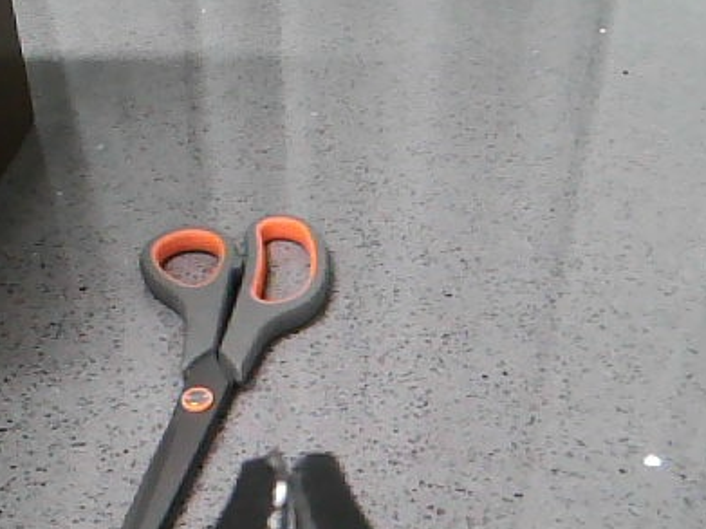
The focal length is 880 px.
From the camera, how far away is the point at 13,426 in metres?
0.290

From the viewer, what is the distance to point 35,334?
1.087 feet

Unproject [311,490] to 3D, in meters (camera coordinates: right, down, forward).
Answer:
(-0.005, 0.025, 0.099)

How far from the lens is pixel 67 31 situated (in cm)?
60.8

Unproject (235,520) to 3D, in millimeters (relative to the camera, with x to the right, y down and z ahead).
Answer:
(-12, 27, 92)

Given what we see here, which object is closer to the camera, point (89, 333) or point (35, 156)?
point (89, 333)

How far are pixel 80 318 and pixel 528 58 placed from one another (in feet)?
1.162

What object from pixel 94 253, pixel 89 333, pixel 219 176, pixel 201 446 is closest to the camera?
pixel 201 446

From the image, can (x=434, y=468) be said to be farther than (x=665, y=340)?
No

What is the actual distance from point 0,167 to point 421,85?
248 millimetres

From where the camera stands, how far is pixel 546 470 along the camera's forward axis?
0.926 ft

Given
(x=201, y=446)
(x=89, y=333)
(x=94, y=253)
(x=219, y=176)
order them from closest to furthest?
(x=201, y=446) < (x=89, y=333) < (x=94, y=253) < (x=219, y=176)

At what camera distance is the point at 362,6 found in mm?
657

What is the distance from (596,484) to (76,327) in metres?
0.195

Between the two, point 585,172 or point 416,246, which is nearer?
point 416,246

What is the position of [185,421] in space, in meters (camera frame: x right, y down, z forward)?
(-0.055, 0.051, 0.285)

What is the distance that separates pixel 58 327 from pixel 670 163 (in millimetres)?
306

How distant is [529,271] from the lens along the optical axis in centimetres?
37.5

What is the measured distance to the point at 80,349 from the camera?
32.5 centimetres

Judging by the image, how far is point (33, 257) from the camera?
374 millimetres

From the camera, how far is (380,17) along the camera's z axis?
638 millimetres

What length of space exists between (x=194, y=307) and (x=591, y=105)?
288mm

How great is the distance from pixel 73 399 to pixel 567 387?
0.173 meters
